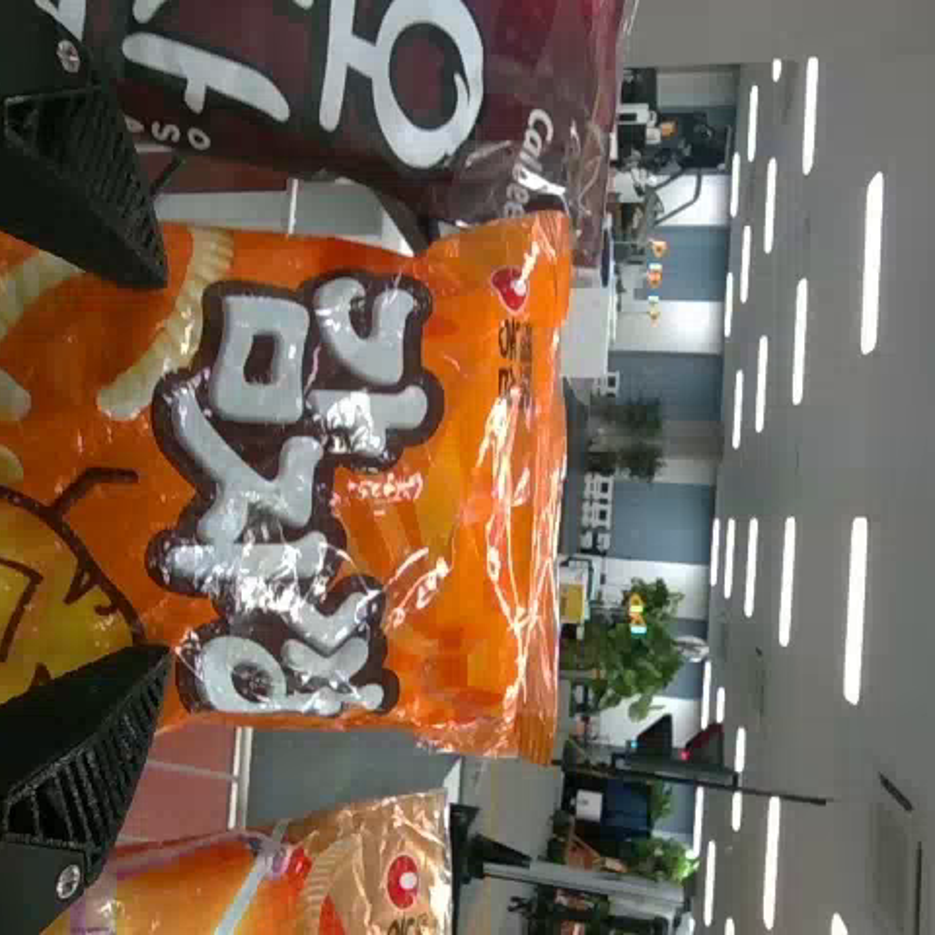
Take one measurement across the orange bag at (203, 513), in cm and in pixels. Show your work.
Actual span ≈ 12.3 cm
Opposite edges: (203, 230), (203, 715)
Span in pixels = 715 - 230 = 485 px
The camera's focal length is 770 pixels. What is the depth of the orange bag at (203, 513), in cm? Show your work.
Depth = focal length × actual span / span in pixels = 770 × 12.3 / 485 = 19.5 cm
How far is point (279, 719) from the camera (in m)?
0.204
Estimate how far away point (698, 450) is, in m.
7.120
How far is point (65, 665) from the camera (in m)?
0.184
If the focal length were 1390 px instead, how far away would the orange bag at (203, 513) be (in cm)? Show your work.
Depth = focal length × actual span / span in pixels = 1390 × 12.3 / 485 = 35.3 cm
